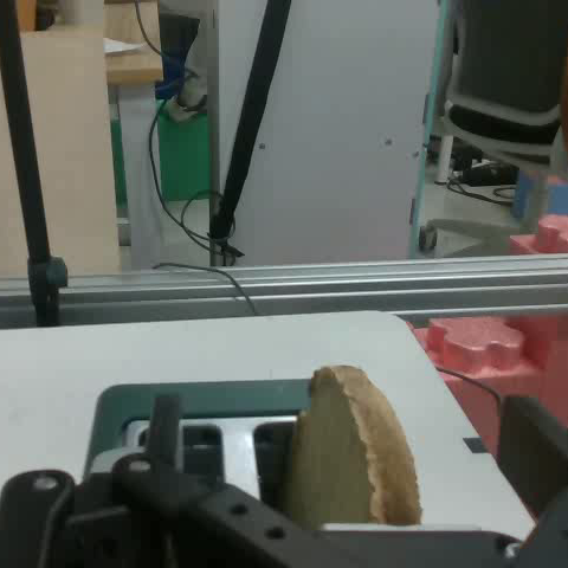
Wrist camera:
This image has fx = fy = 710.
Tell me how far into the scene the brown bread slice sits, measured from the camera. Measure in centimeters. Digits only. 22.6
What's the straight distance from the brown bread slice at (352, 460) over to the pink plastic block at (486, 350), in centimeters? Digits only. 89.4
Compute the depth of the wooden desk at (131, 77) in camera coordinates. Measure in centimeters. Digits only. 91.9
